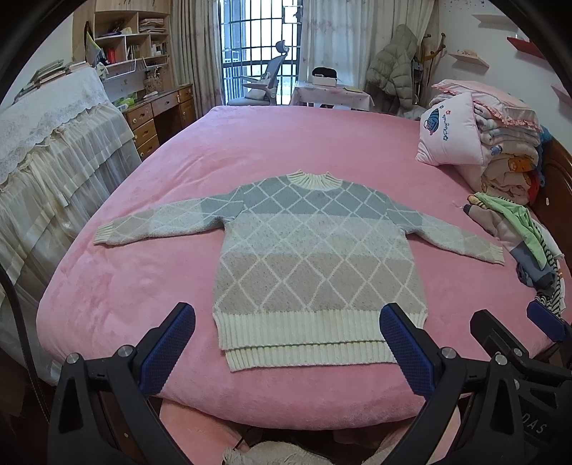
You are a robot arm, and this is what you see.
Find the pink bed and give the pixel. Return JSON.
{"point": [143, 286]}
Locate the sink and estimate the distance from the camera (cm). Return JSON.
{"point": null, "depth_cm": null}
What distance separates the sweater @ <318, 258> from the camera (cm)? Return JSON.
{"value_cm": 44.9}
